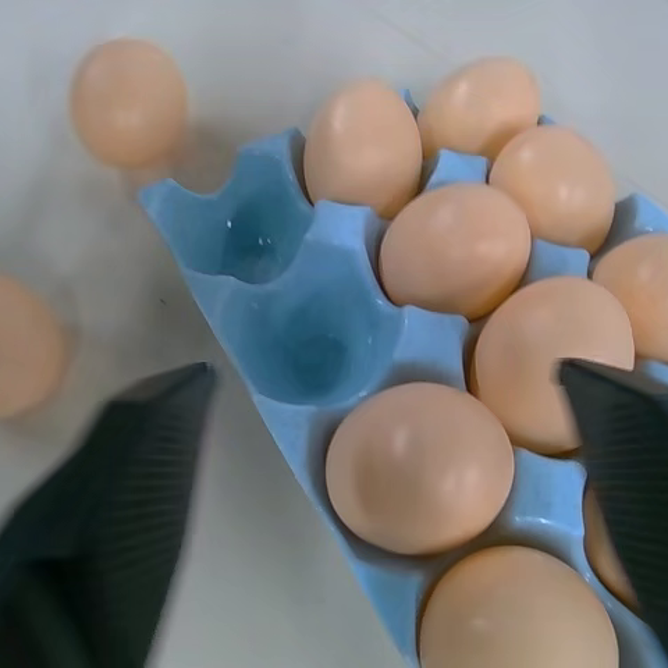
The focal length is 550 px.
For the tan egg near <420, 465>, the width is 0.043 m.
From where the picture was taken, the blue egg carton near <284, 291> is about 0.169 m away.
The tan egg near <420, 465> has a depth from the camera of 0.119 m.
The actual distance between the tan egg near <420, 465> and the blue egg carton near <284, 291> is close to 0.075 m.
